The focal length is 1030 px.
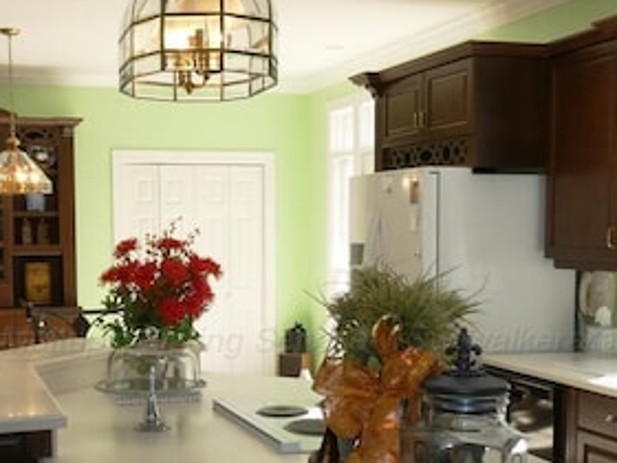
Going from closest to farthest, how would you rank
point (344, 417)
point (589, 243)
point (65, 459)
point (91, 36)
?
point (344, 417) → point (65, 459) → point (589, 243) → point (91, 36)

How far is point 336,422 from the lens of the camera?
160 centimetres

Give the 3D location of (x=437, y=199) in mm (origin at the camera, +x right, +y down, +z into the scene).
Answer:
(617, -147, 5021)

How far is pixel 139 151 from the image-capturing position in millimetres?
8332

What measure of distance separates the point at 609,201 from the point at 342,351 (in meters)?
3.09

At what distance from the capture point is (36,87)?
8100 millimetres

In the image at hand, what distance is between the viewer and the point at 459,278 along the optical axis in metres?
5.00

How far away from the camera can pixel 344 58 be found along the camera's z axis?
7.70 m

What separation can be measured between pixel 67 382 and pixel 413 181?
6.99 feet

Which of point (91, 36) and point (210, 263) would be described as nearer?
point (210, 263)

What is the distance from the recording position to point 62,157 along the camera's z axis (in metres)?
7.83

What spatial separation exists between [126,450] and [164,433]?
0.26m

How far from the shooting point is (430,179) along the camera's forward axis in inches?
198

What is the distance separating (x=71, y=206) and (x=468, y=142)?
149 inches

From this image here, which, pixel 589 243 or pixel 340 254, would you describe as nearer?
pixel 589 243

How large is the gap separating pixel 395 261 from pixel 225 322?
11.6ft

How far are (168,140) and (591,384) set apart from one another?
5.04 metres

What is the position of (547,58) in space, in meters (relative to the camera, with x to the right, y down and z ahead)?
(1.13, -0.81, 5.05)

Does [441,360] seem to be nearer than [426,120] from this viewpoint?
Yes

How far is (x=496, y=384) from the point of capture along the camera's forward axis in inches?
59.5

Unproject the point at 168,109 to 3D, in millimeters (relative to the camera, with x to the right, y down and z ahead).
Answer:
(-1141, -983, 8435)

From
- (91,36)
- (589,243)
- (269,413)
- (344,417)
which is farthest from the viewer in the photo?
(91,36)

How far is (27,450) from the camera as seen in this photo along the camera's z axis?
8.32 ft
